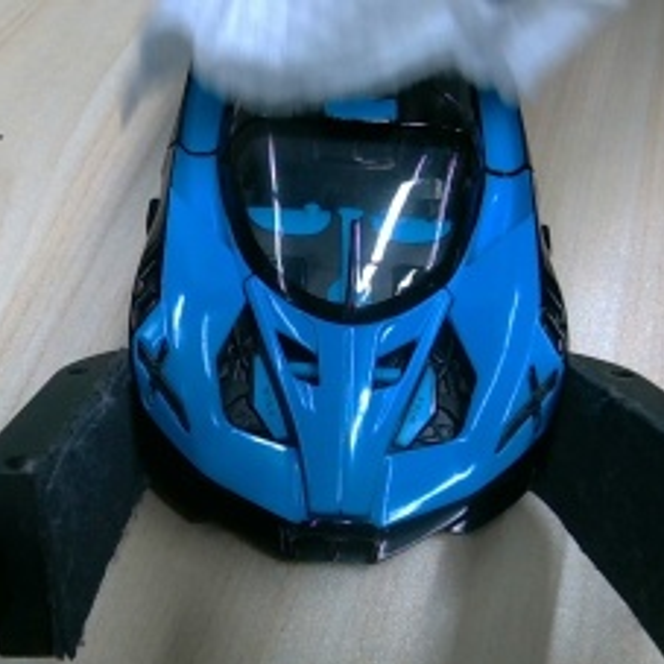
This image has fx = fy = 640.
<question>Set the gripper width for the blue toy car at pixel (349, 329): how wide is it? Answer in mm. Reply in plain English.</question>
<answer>The breadth of the blue toy car at pixel (349, 329) is about 59 mm.</answer>
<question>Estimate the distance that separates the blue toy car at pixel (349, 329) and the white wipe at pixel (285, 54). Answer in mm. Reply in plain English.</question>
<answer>Taking depth into account, the blue toy car at pixel (349, 329) and the white wipe at pixel (285, 54) are 45 mm apart.</answer>
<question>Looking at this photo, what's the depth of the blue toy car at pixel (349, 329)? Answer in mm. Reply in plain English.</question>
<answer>In this image, the depth of the blue toy car at pixel (349, 329) is roughly 82 mm.</answer>
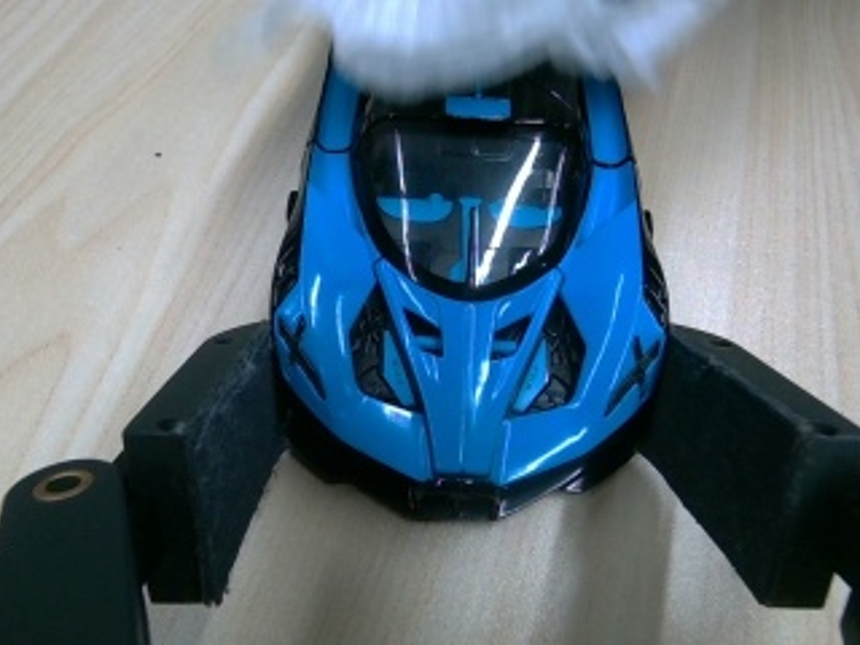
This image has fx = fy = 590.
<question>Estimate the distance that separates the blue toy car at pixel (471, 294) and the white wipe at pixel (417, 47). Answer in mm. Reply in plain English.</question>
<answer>Taking depth into account, the blue toy car at pixel (471, 294) and the white wipe at pixel (417, 47) are 49 mm apart.</answer>
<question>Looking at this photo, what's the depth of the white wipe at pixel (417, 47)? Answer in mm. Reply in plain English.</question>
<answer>In this image, the depth of the white wipe at pixel (417, 47) is roughly 104 mm.</answer>
